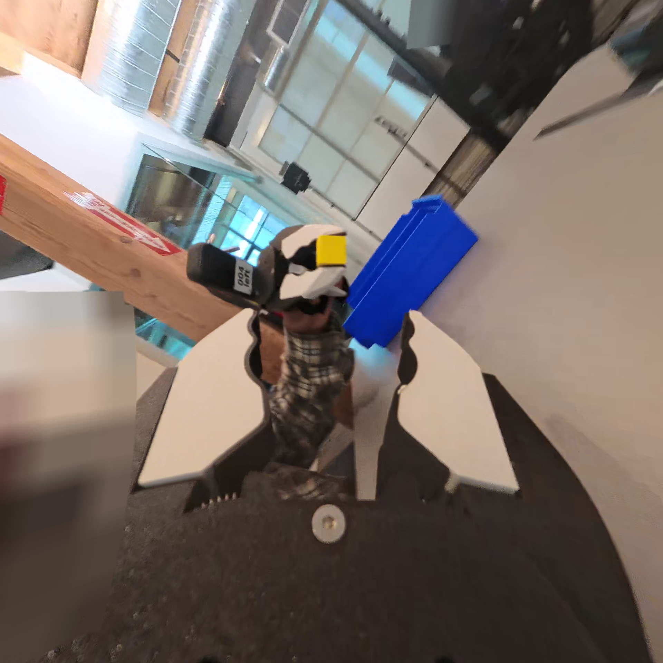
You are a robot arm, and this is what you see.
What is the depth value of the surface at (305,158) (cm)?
465.4
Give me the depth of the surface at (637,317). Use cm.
20.2
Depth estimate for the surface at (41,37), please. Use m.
1.937
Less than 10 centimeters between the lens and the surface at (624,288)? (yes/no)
no
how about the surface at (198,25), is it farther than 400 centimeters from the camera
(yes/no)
no
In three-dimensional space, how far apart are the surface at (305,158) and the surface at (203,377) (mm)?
5429
